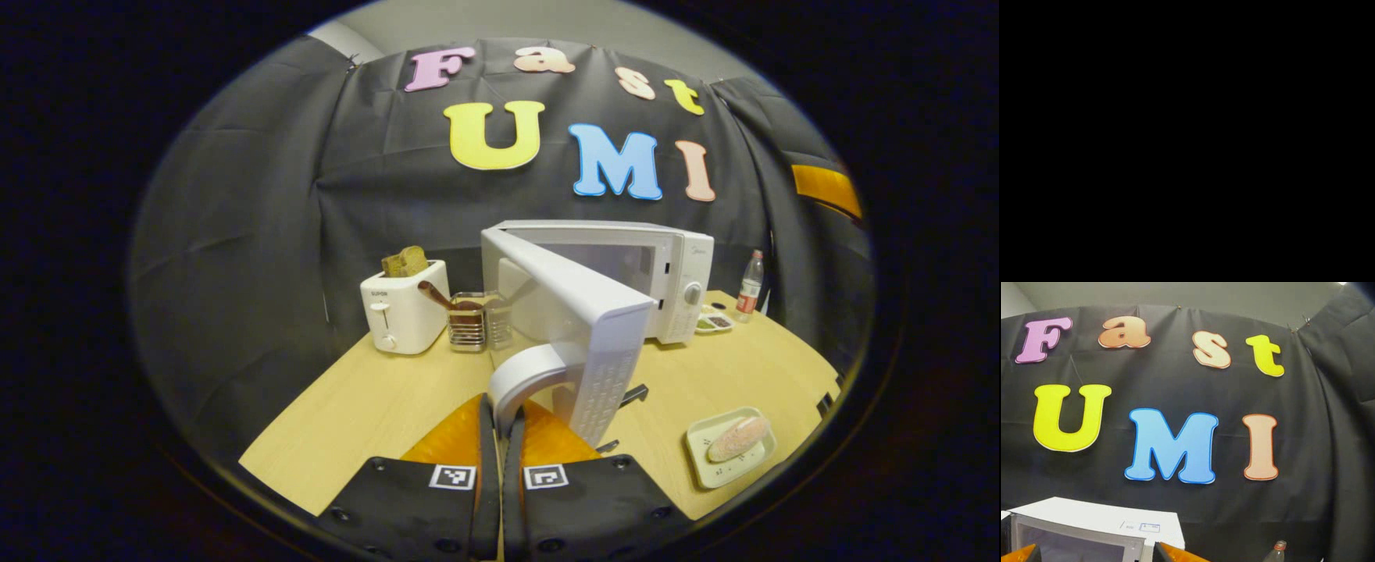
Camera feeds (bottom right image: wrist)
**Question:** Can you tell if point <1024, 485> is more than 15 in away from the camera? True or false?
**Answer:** true

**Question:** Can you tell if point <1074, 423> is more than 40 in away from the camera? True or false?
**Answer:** false

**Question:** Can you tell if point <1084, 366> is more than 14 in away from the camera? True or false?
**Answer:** true

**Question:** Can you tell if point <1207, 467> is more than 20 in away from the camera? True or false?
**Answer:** true

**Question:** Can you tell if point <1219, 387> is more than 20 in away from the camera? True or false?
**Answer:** true

